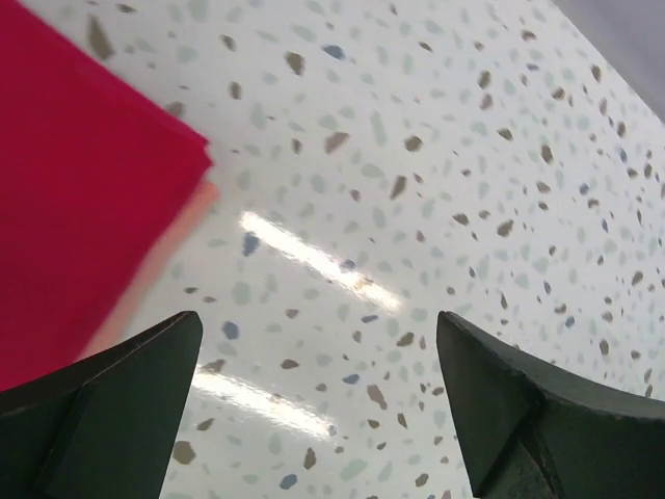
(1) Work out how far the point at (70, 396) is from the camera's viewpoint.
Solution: Maybe 0.075 metres.
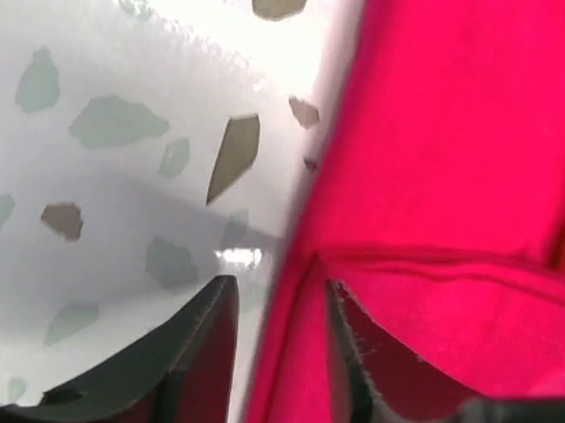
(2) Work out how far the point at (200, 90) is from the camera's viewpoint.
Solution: Maybe 0.134 metres.
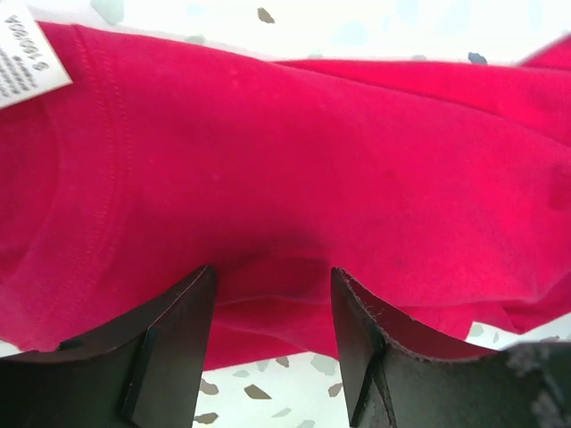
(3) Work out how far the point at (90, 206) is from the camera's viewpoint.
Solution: Maybe 0.135 metres.
